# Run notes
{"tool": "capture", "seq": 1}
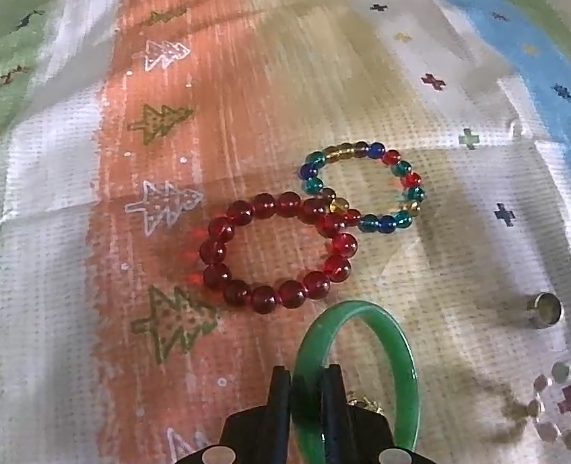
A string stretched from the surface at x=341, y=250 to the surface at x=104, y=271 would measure 5 in.
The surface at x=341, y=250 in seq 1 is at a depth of 8 in.
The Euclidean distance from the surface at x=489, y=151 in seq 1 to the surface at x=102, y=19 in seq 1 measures 14 in.
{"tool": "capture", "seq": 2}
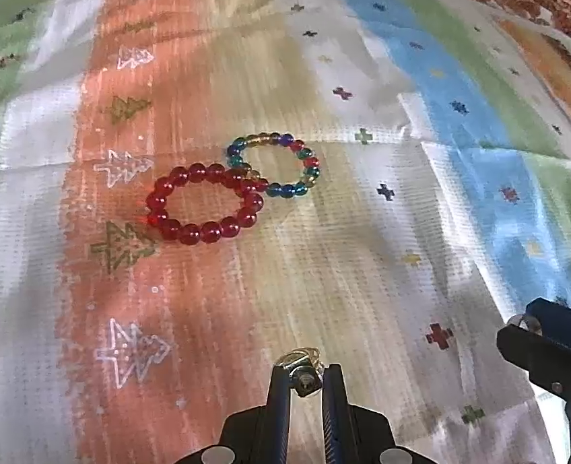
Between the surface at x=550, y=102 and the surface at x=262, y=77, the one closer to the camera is the surface at x=262, y=77.
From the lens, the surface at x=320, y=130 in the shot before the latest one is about 10 in away.
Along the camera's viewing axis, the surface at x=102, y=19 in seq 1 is 13 in out.
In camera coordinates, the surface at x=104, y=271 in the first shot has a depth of 8 in.
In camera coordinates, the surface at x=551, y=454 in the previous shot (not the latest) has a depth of 6 in.
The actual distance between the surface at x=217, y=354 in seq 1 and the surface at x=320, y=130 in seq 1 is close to 6 in.
